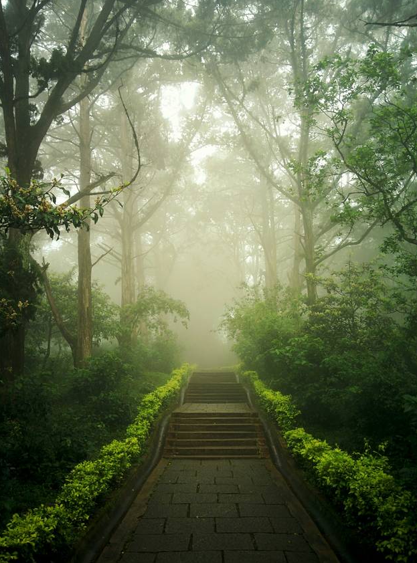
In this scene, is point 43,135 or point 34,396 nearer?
point 34,396

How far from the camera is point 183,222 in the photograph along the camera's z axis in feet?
102

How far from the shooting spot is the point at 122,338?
14143 millimetres

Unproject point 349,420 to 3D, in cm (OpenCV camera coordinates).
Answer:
(300, 296, 744)

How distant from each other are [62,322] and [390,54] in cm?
1108

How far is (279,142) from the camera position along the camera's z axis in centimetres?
1533

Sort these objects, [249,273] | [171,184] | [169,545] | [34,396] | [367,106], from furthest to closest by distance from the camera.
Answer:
[249,273] → [171,184] → [367,106] → [34,396] → [169,545]

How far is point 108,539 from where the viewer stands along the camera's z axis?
4.55m

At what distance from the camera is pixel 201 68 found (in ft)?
51.6

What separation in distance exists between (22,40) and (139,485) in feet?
32.2

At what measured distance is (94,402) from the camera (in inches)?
349

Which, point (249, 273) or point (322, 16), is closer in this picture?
point (322, 16)

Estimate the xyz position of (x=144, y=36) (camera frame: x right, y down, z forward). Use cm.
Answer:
(-235, -907, 1299)

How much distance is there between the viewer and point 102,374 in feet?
31.0

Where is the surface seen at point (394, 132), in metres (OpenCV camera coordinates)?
(5.10, -4.10, 9.62)

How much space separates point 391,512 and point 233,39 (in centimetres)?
1526

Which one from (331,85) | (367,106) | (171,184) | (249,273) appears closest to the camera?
(331,85)

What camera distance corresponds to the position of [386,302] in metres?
10.9

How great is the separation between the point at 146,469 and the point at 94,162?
14102 millimetres

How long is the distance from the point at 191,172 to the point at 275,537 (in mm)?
22313

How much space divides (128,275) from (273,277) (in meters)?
8.41

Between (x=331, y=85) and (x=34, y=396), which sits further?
(x=331, y=85)

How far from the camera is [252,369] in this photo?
1559cm
